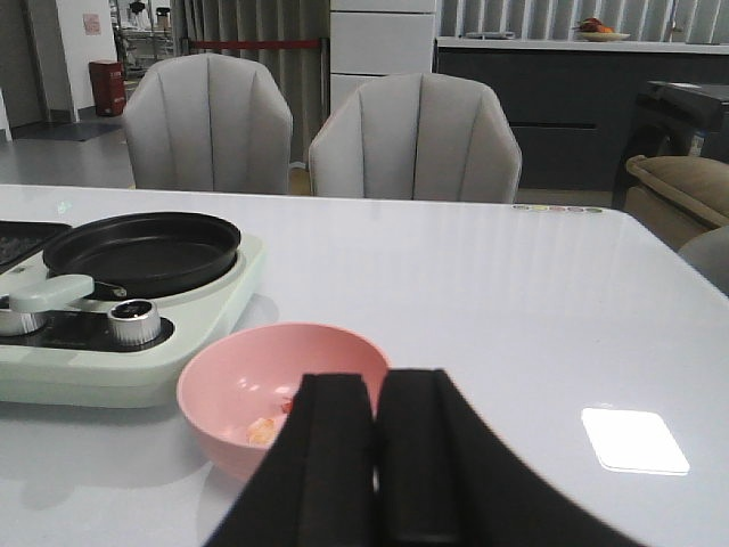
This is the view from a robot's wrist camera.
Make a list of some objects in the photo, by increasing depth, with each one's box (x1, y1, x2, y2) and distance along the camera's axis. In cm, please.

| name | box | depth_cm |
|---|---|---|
| portable gas stove | [0, 234, 265, 408] | 37.4 |
| black frying pan | [43, 212, 240, 300] | 53.8 |
| beige chair | [309, 74, 522, 203] | 132.6 |
| brown cushion | [625, 155, 729, 227] | 138.0 |
| beige chair | [624, 155, 729, 250] | 140.4 |
| beige chair | [123, 54, 293, 194] | 176.6 |

